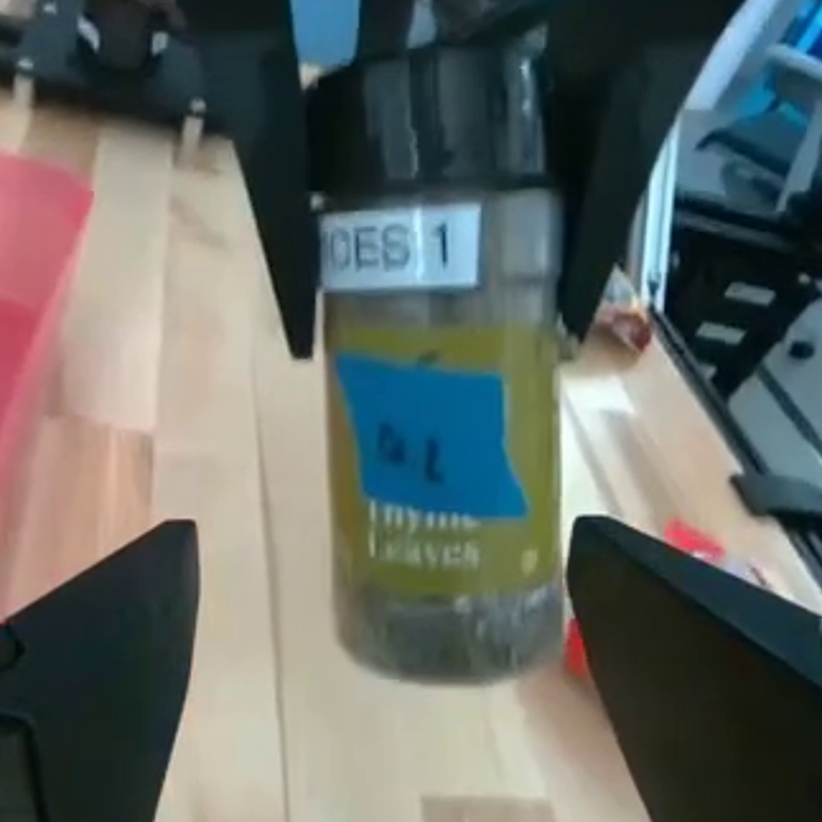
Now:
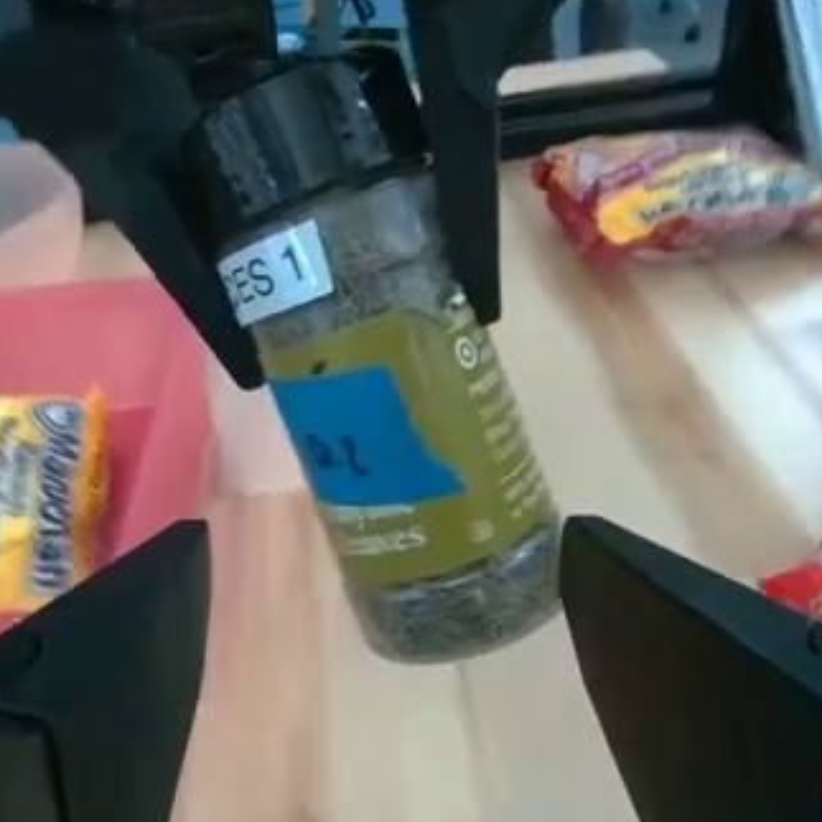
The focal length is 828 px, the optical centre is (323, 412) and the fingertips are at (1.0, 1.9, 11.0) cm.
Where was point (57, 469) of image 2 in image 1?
out of view
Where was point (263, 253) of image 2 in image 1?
[407, 221]
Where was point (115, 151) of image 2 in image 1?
[267, 56]
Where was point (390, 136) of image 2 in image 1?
[546, 151]
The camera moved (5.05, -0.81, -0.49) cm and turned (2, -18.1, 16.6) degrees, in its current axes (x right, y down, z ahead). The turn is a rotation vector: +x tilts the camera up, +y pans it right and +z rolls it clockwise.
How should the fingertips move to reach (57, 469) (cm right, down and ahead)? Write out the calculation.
In image 1: out of view, so can't triangulate
Depth by eye ≈ 32.4 cm
Right of the camera = (x − centre x) × depth / focal length = (57 − 323) × 32.4 / 828 = -10.4 cm
Down from the camera = (y − centre y) × depth / focal length = (469 − 412) × 32.4 / 828 = 2.2 cm
From the fingertips = (right, down, depth) − fingertips = (-10.4, 2.2, 32.4) − (1.0, 1.9, 11.0) = (-11.4, 0.3, 21.4) cm
Would the fingertips close on that exact spot? no
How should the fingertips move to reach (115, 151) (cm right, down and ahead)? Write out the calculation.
In image 1: (267, 56)
Lens distortion: small
Without the rotation = (267, 56) rotated by (-2, 18.1, -16.6) degrees = (431, 79)
Parallax in x = 431 − 115 = 316 px
Pixels from centre = 431 − 323 = 108 px
Depth = (focal length × move right − pixels from centre × move ahead) / parallax = (828 × 5.05 − 108 × (-0.49)) / 316 = (4181.4 − (-52.92)) / 316 = 4234.32 / 316 = 13.4 cm
Right of the camera = (x − centre x) × depth / focal length = (115 − 323) × 13.4 / 828 = -3.4 cm
Down from the camera = (y − centre y) × depth / focal length = (151 − 412) × 13.4 / 828 = -4.2 cm
From the fingertips = (right, down, depth) − fingertips = (-3.4, -4.2, 13.4) − (1.0, 1.9, 11.0) = (-4.4, -6.1, 2.4) cm
Would the fingertips close on that exact spot? no
